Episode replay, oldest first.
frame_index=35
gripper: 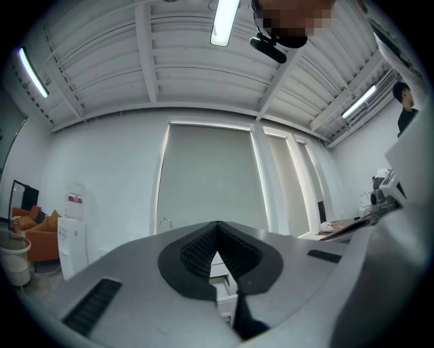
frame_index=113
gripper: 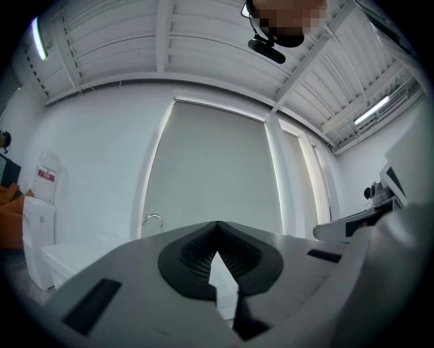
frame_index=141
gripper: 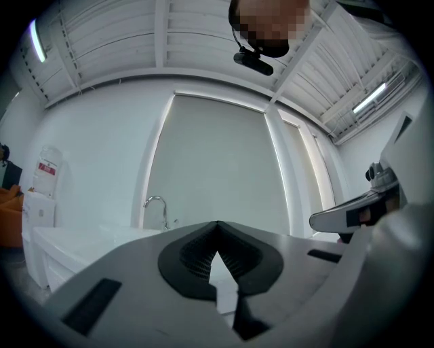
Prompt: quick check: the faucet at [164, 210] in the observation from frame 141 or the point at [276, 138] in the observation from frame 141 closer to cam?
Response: Pretty sure it's the faucet at [164, 210] in the observation from frame 141.

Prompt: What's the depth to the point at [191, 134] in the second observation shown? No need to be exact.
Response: That's 1.2 meters.

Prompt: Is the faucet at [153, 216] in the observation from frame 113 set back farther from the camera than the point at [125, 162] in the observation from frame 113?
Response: nope

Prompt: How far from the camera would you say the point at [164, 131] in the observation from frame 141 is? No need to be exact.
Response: About 1.0 meters.

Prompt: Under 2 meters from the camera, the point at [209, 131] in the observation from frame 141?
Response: yep

